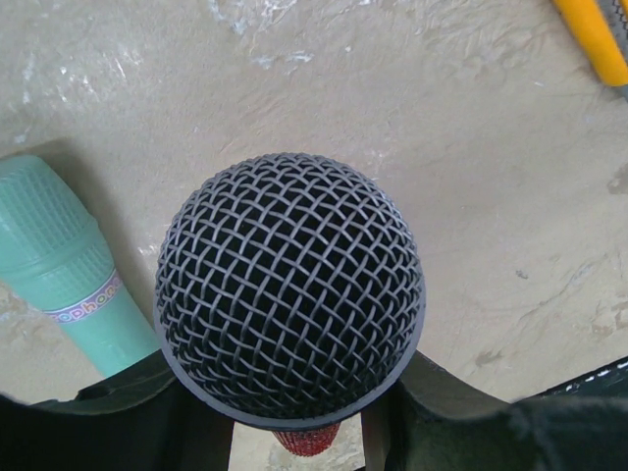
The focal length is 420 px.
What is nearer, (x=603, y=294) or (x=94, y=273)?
(x=94, y=273)

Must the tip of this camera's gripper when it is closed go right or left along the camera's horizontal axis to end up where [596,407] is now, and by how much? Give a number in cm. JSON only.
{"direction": "right", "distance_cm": 2.7}

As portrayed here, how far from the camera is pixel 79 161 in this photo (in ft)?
0.658

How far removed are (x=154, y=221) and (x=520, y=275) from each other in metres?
0.241

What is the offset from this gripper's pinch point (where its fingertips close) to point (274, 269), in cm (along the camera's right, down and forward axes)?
(-0.1, -2.1, -8.9)

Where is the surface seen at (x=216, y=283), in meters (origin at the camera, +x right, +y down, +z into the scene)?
(-0.014, 0.007, 0.061)

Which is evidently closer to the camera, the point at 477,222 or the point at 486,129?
the point at 486,129

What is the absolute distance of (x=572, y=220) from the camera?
0.911ft

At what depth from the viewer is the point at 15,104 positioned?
0.606ft

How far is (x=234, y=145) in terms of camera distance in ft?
0.693

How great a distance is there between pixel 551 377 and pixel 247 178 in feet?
1.253

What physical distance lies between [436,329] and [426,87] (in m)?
0.168

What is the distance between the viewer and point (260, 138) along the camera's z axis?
0.212 meters

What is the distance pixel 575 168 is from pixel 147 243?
259mm

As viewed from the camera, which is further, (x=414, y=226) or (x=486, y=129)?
(x=414, y=226)

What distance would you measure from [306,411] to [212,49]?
0.172 meters

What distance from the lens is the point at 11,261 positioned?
0.172m

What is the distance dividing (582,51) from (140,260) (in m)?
0.265

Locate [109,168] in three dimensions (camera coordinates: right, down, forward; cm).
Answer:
(-9.8, -3.2, 20.5)

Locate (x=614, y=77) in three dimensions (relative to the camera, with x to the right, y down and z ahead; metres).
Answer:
(0.162, -0.085, 0.221)

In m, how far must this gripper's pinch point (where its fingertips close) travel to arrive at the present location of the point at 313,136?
0.103

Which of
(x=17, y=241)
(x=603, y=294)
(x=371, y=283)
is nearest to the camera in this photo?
(x=371, y=283)

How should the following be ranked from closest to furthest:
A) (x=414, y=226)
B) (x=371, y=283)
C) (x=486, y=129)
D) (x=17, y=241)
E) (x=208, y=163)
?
(x=371, y=283)
(x=17, y=241)
(x=208, y=163)
(x=486, y=129)
(x=414, y=226)

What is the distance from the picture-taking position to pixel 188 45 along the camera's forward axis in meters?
0.187

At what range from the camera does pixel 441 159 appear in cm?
23.7

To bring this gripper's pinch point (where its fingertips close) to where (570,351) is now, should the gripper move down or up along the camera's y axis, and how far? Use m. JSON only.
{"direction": "down", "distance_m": 0.072}

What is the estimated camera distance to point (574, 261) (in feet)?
0.971
